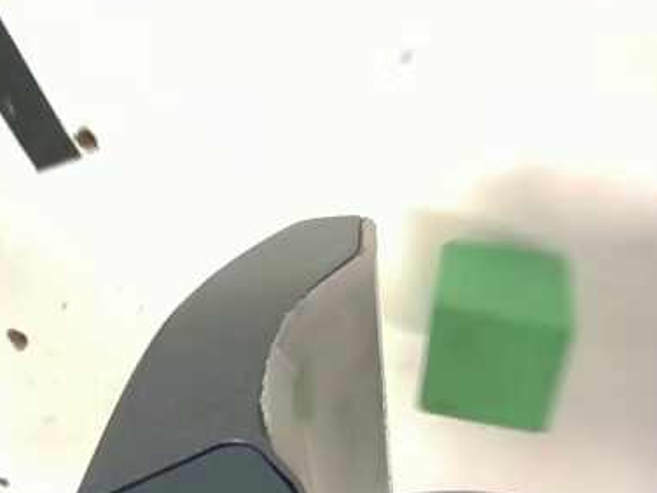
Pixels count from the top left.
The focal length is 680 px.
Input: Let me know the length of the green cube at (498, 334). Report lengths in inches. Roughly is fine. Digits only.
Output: 2
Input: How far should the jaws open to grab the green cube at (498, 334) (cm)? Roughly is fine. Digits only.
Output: 4
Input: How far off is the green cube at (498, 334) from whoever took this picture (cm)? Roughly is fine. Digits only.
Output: 19
